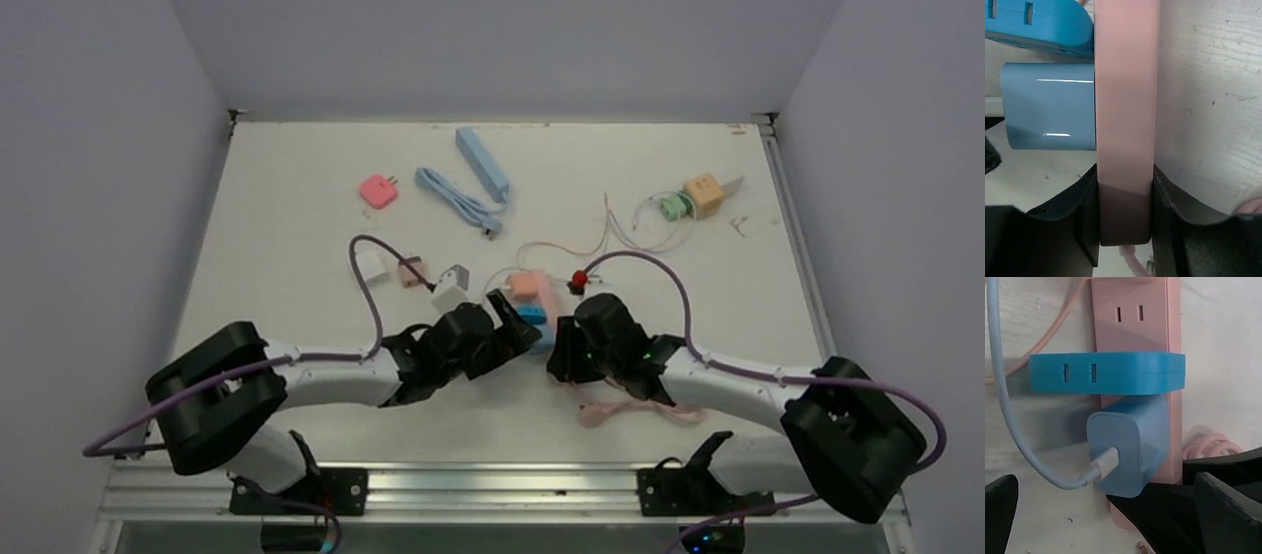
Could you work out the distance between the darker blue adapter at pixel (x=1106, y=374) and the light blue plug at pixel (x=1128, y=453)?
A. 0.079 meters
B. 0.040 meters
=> B
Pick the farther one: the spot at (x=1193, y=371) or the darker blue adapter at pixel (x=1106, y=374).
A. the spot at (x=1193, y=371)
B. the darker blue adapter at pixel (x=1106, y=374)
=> A
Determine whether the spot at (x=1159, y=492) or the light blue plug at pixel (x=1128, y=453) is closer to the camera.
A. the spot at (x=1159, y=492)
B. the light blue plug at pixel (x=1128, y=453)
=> B
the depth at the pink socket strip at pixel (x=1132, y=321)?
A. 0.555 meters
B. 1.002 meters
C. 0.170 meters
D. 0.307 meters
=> C
